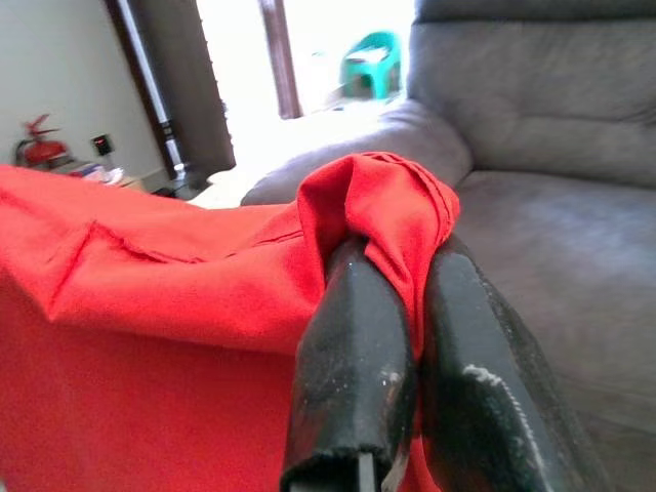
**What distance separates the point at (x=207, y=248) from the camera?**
About 4.9 in.

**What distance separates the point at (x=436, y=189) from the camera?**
About 3.1 in.

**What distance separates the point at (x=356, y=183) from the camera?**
About 3.1 in.

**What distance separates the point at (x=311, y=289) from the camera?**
About 3.3 in.

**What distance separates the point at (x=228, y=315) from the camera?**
About 3.5 in.

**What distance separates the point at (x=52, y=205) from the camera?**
About 6.3 in.

